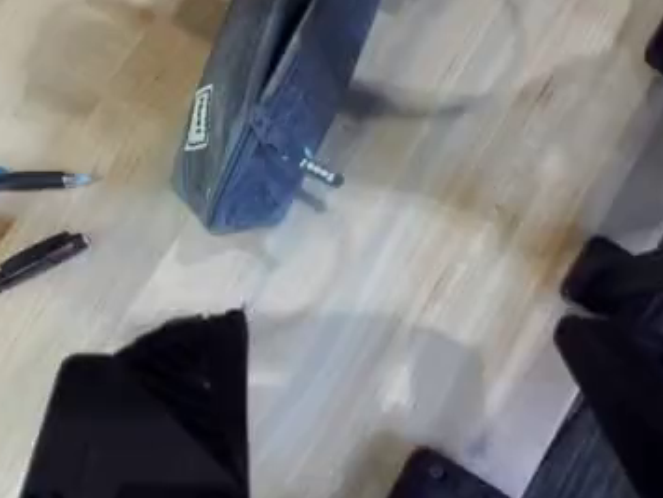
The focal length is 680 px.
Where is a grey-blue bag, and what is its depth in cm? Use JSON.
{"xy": [282, 62], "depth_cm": 35.2}
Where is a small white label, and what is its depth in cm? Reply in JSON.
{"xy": [200, 122], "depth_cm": 39.4}
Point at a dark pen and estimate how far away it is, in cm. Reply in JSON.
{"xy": [54, 250], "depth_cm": 41.8}
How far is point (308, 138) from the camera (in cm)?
39.4
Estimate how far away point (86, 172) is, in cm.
43.5
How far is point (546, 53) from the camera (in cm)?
45.6
